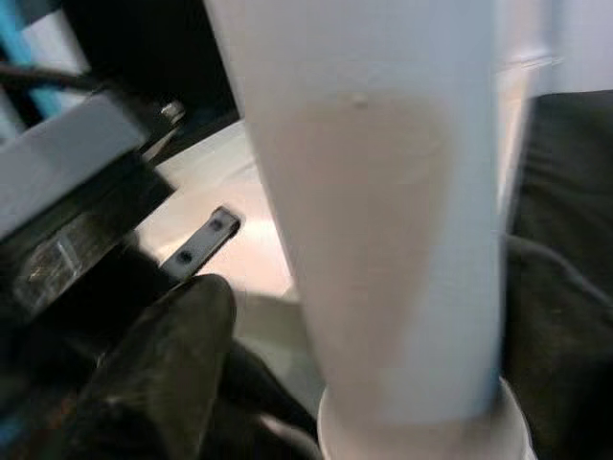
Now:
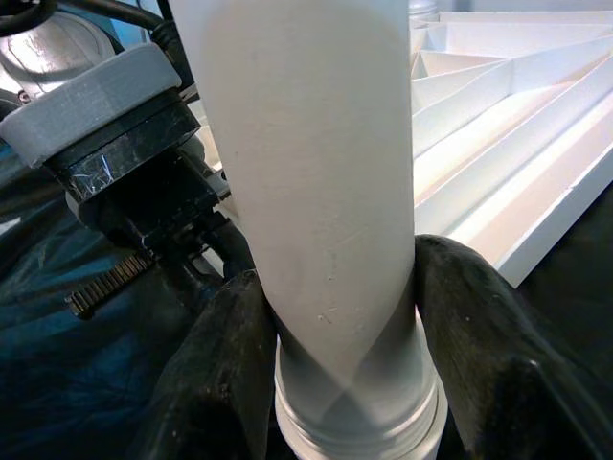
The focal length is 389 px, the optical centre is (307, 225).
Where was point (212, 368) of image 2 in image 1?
on the gripper
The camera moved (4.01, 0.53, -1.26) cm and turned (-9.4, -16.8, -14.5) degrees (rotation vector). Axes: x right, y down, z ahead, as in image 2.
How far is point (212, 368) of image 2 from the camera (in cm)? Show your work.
In image 1: it moves with the camera, so can't triangulate
Estimated depth ≈ 6.1 cm
